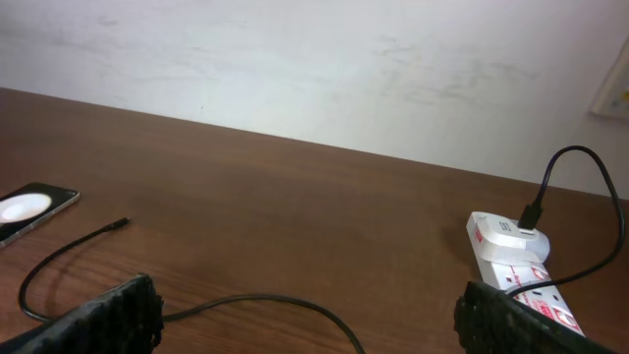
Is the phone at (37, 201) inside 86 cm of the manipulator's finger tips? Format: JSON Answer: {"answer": true}
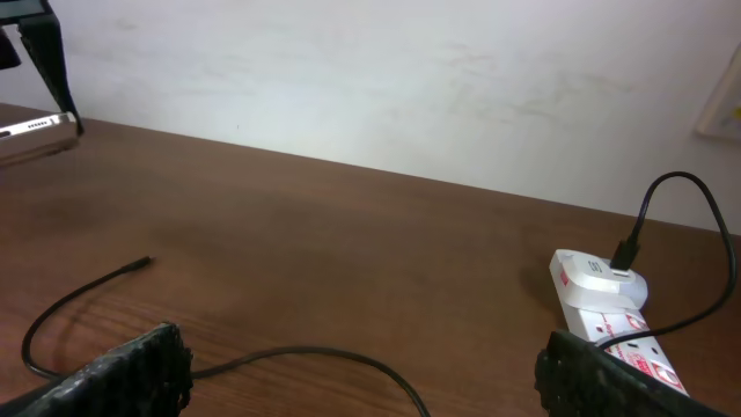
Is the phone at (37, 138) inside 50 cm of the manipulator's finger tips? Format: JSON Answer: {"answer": true}
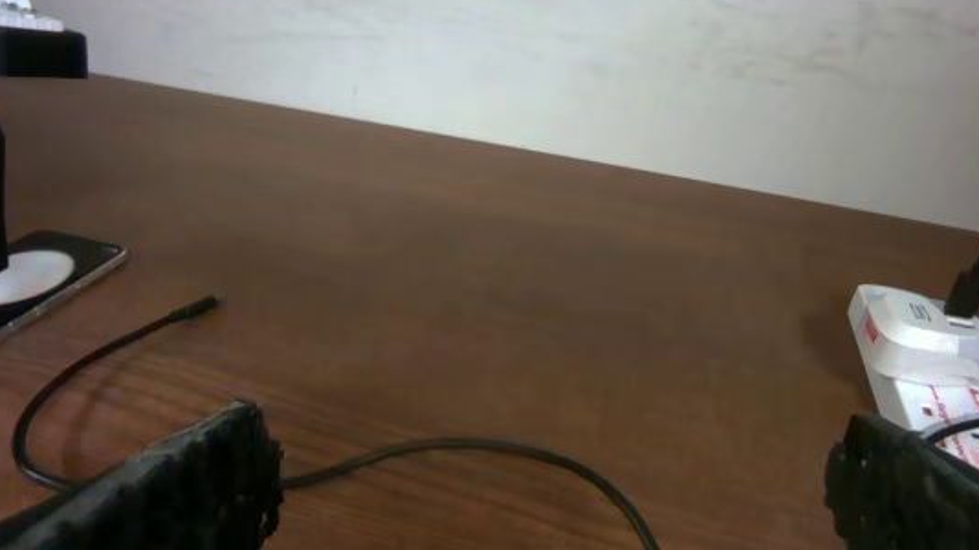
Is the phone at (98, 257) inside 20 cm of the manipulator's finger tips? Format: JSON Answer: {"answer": false}
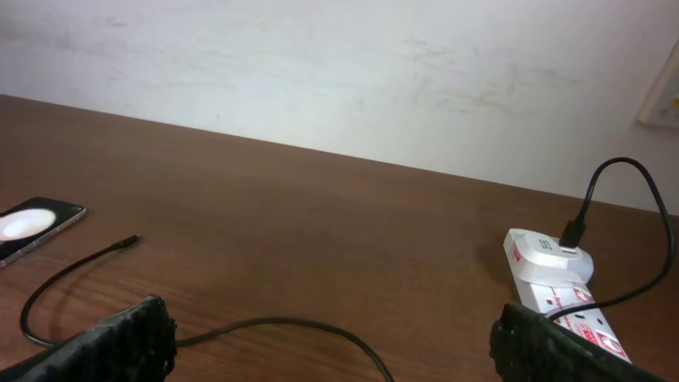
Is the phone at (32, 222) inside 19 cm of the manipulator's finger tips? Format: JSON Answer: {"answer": false}
